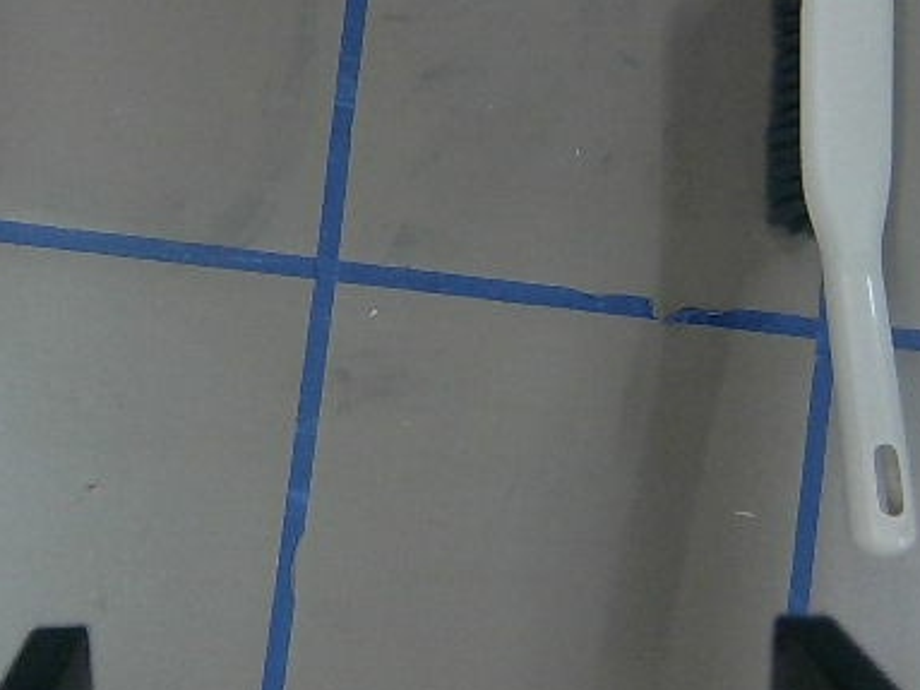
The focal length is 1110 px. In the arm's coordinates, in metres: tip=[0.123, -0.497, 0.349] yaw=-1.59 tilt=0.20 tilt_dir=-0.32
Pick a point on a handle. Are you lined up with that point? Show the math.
Handle: pixel (870, 412)
Where the gripper would land: (330, 443)
Offset right in the image ≈ 0.220 m
Offset up in the image ≈ 0.013 m
Image right, in the arm's axes = (cos(yaw), sin(yaw)) = (cos(-1.59), sin(-1.59)) = (-0.019, -1.000)
Image up, in the arm's axes = (-sin(yaw), cos(yaw)) = (1.000, -0.019)
Move = offset right × image right + offset up × image up = 0.220 × (-0.019, -1.000) + 0.013 × (1.000, -0.019) = (0.009, -0.220) m
Goal = tip + move = (0.123, -0.497) + (0.009, -0.220) = (0.132, -0.717) m
Length of the move = √(0.009² + (-0.220)²) = 0.220 m
Lined up (within 0.02 m)? 0.220 ≥ 0.02, so no
